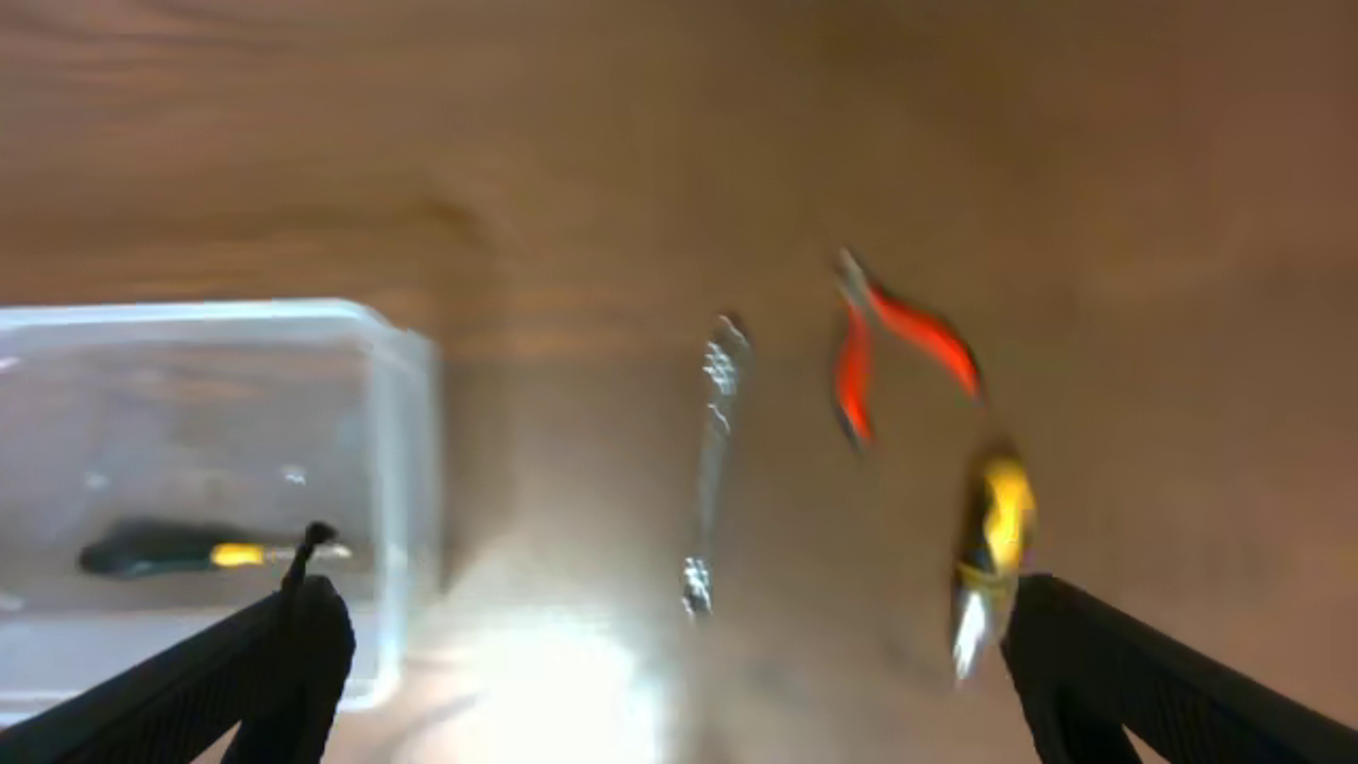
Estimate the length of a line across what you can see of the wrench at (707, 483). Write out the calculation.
True span ≈ 17.2 cm
Opposite edges: (687, 611), (734, 319)
Span in the image = √((734 − 687)² + (611 − 319)²) = 296 px
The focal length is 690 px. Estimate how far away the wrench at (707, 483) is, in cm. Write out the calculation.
Distance from the camera = focal length × true span / span in the image = 690 × 17.2 / 296 = 40.1 cm
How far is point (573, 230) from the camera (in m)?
0.400
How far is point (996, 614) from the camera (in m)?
0.399
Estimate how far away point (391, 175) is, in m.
0.401
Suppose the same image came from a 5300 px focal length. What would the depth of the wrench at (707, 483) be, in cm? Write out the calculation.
Distance from the camera = focal length × true span / span in the image = 5300 × 17.2 / 296 = 308.0 cm
